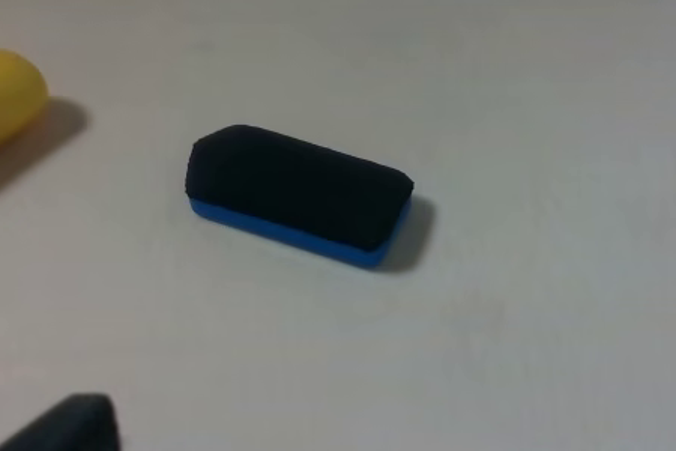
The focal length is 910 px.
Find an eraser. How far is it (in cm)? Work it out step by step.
Location: (301, 194)
Edge pixels: (189, 160), (400, 225)
Span in the image = √((400 - 189)² + (225 - 160)²) = 221 px
Physical span ≈ 11.9 cm
Distance = focal length · physical span / span in the image = 910 · 11.9 / 221 = 49.0 cm
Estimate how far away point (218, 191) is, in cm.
47.6
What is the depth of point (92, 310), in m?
0.46
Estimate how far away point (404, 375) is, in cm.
43.5
